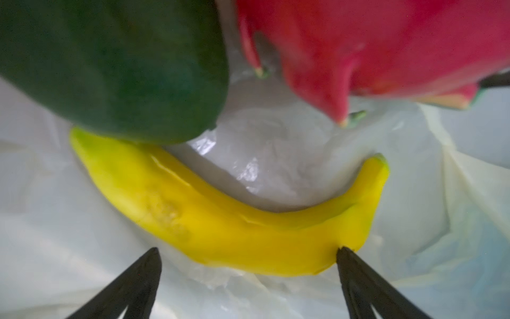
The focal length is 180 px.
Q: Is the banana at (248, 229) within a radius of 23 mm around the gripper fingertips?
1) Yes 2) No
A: 1)
